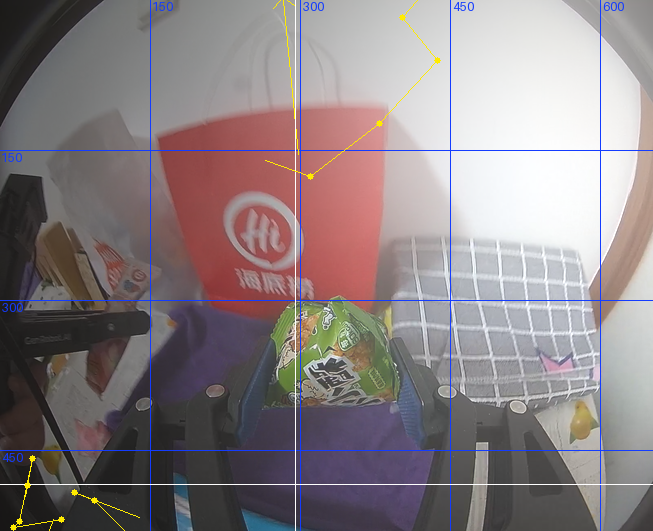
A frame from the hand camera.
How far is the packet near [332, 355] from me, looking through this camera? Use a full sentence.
From the look of it, the packet near [332, 355] is 83mm from the camera.

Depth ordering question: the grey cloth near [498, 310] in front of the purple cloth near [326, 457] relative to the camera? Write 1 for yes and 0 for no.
0

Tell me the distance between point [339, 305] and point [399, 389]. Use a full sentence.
Point [339, 305] and point [399, 389] sit about 42mm from each other.

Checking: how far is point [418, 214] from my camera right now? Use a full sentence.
Point [418, 214] has a depth from the camera of 319mm.

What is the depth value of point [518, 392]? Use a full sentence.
In this image, the depth of point [518, 392] is roughly 184mm.

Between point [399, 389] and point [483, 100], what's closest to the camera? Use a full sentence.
Of point [399, 389] and point [483, 100], the one in front from the camera's view is point [399, 389].

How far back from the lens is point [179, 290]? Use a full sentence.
In this image, the depth of point [179, 290] is roughly 324mm.

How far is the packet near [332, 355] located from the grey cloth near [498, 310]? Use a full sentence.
As the crow flies, the packet near [332, 355] to the grey cloth near [498, 310] is 282mm.

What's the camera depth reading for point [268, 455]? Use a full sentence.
Point [268, 455] has a depth from the camera of 194mm.

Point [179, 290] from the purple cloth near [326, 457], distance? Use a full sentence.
The distance separating point [179, 290] and the purple cloth near [326, 457] is roughly 294mm.

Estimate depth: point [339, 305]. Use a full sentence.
From the look of it, point [339, 305] is 99mm from the camera.

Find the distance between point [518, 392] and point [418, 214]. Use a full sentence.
distance from point [518, 392] to point [418, 214] is roughly 256mm

